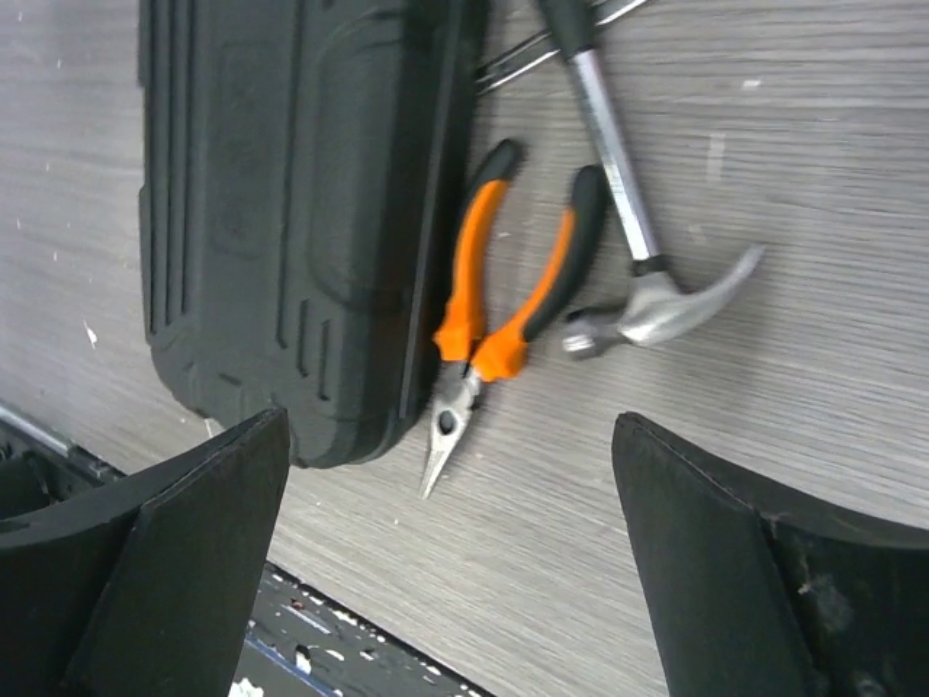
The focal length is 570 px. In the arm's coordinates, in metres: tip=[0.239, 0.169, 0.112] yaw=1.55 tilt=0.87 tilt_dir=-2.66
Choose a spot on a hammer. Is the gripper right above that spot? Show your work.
Hammer: at (659, 312)
Where the gripper would land: (576, 367)
Offset right in the image ≈ 0.035 m
Offset up in the image ≈ 0.025 m
Image right, in the arm's axes = (cos(yaw), sin(yaw)) = (cos(1.55), sin(1.55)) = (0.021, 1.000)
Image up, in the arm's axes = (-sin(yaw), cos(yaw)) = (-1.000, 0.021)
Move = offset right * image right + offset up * image up = 0.035 * (0.021, 1.000) + 0.025 * (-1.000, 0.021) = (-0.024, 0.036) m
Goal = tip + move = (0.239, 0.169) + (-0.024, 0.036) = (0.215, 0.205) m
Length of the move = sqrt((-0.024)^2 + 0.036^2) = 0.043 m
Lined up (within 0.02 m)? 0.043 >= 0.02, so no
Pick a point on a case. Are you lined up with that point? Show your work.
Case: at (308, 122)
Where the gripper would land: (576, 367)
Offset right in the image ≈ -0.076 m
Offset up in the image ≈ 0.092 m
Image right, in the arm's axes = (cos(yaw), sin(yaw)) = (cos(1.55), sin(1.55)) = (0.021, 1.000)
Image up, in the arm's axes = (-sin(yaw), cos(yaw)) = (-1.000, 0.021)
Move = offset right * image right + offset up * image up = -0.076 * (0.021, 1.000) + 0.092 * (-1.000, 0.021) = (-0.094, -0.074) m
Goal = tip + move = (0.239, 0.169) + (-0.094, -0.074) = (0.145, 0.095) m
Length of the move = sqrt((-0.094)^2 + (-0.074)^2) = 0.120 m
Lined up (within 0.02 m)? 0.120 >= 0.02, so no
